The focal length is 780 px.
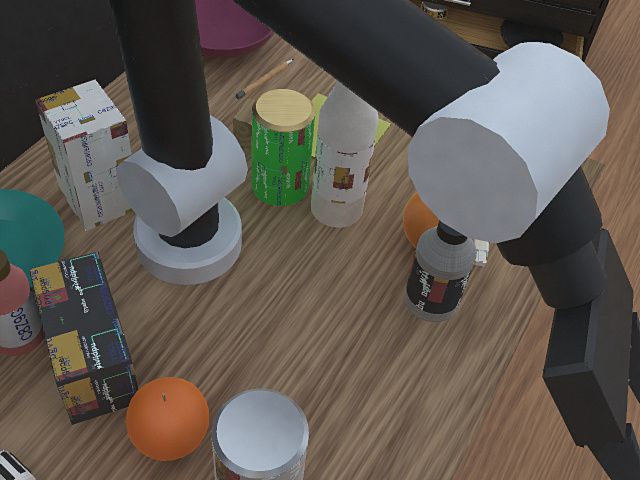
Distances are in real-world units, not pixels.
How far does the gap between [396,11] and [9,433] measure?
498 millimetres

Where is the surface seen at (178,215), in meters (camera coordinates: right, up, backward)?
(-0.129, 0.022, -0.709)

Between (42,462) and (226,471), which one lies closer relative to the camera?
(226,471)

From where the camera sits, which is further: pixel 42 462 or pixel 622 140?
pixel 622 140

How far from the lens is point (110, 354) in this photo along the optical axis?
659 mm

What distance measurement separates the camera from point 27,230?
83.0cm

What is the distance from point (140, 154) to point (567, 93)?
40.8 cm

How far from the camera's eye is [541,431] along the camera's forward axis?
1691 millimetres

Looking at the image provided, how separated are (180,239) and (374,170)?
0.267 m

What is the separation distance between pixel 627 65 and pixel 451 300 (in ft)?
6.862

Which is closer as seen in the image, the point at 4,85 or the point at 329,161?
the point at 329,161

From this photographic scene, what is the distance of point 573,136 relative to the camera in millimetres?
440

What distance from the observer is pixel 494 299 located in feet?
2.695

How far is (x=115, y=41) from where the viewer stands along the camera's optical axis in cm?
121.4

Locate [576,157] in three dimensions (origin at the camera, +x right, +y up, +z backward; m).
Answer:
(0.148, 0.048, -0.449)

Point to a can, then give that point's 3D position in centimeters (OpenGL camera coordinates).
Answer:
(282, 146), at (-3.9, 9.7, -80.6)

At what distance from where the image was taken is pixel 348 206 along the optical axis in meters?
0.845

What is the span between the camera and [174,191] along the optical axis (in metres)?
0.701
